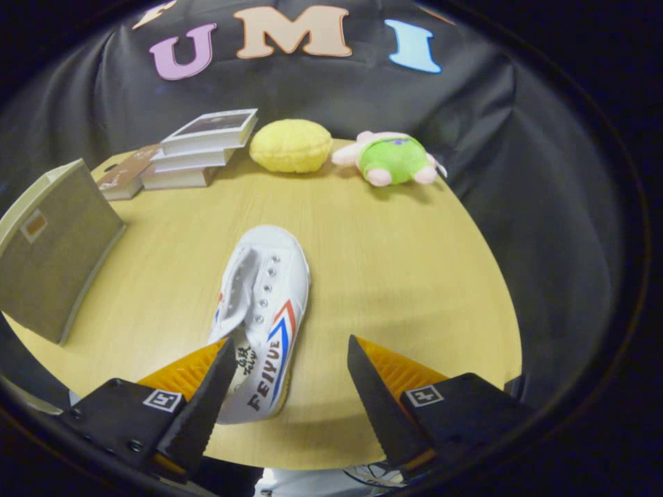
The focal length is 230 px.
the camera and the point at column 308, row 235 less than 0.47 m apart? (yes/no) yes
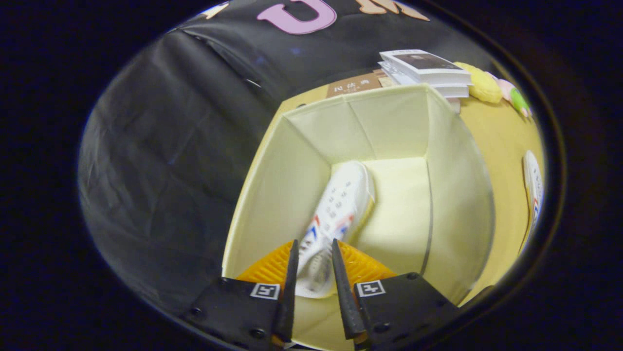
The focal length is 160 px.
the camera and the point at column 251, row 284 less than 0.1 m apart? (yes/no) yes
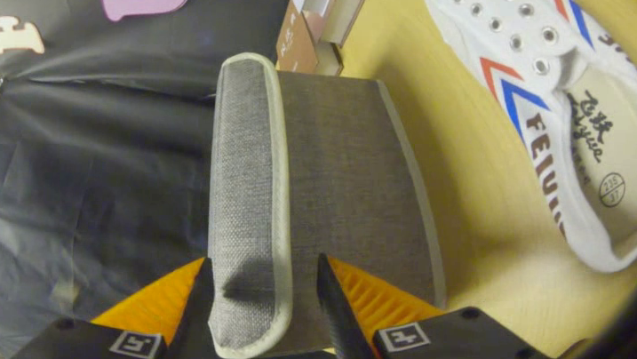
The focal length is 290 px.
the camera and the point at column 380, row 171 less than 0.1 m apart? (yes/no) no
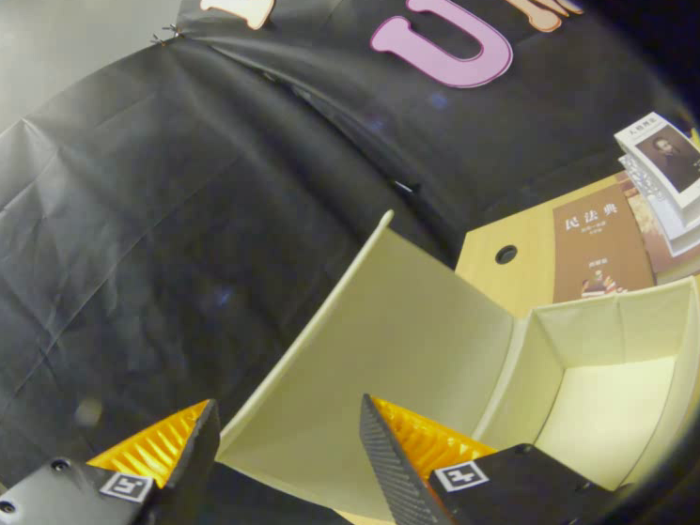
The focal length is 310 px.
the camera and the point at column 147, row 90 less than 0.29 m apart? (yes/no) no
